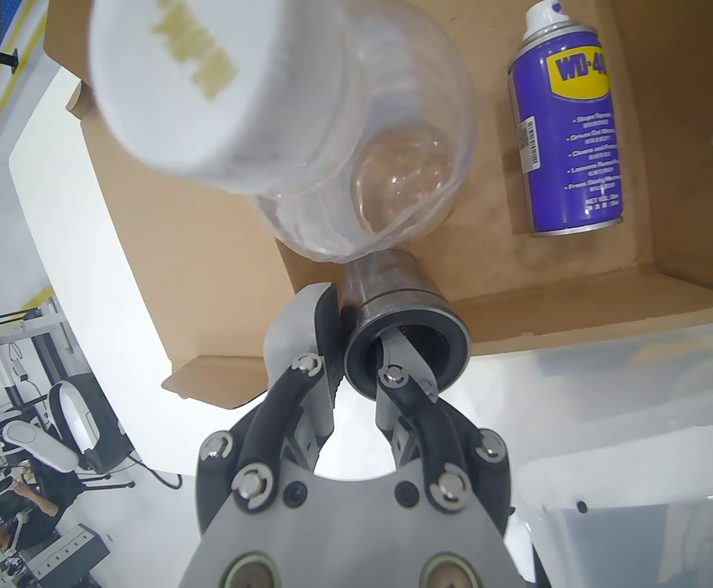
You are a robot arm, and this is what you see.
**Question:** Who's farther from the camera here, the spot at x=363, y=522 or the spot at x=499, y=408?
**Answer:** Probably the spot at x=499, y=408.

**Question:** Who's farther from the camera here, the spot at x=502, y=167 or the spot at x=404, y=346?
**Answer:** Probably the spot at x=502, y=167.

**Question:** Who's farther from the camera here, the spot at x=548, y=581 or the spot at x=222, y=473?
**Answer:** Probably the spot at x=548, y=581.

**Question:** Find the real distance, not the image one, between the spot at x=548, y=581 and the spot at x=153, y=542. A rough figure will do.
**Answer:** Close to 3726 mm.

